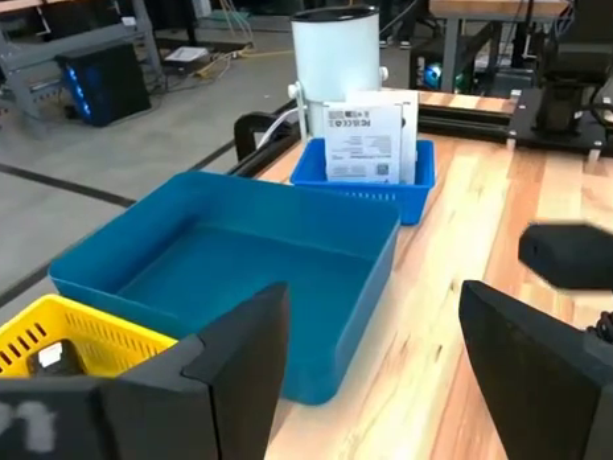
**How long is a straight line from the fingertips to the blue bin at (231, 261)?
A. 4 cm B. 35 cm C. 17 cm D. 8 cm**
B. 35 cm

**my fingertips and the small blue basket at (410, 194), less than 70 cm apart?
A. Yes B. No**
A. Yes

